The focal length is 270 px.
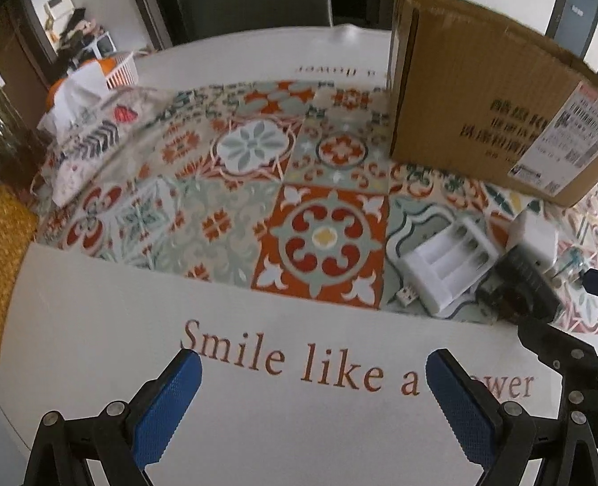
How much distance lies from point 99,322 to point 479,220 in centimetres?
35.8

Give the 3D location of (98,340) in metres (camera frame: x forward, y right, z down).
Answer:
(0.190, -0.187, 0.082)

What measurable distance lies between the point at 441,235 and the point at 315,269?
0.101m

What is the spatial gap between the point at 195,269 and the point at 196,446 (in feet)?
0.451

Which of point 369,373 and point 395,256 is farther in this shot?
point 395,256

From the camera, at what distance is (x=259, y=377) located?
0.166 meters

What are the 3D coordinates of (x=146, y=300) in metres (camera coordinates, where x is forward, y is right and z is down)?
(0.202, -0.129, 0.045)

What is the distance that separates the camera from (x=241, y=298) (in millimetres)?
194

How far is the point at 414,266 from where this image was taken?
0.571 feet

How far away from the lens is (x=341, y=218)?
21.7 centimetres

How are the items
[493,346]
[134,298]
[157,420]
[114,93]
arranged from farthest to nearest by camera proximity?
[114,93]
[134,298]
[493,346]
[157,420]

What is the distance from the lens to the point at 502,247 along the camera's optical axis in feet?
0.622

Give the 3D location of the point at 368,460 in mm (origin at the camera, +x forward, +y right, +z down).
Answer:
(130, 44, 139)

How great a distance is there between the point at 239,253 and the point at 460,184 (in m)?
0.210

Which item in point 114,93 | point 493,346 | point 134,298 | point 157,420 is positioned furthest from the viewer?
point 114,93

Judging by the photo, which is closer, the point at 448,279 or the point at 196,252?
the point at 448,279

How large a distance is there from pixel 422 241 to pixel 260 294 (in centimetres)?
13.1

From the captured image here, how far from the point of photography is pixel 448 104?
0.165 metres

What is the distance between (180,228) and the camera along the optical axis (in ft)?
0.760

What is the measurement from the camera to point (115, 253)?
0.231 m

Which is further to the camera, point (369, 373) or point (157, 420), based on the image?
point (369, 373)

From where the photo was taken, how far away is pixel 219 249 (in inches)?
8.51

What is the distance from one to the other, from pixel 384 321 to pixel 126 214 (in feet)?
0.888
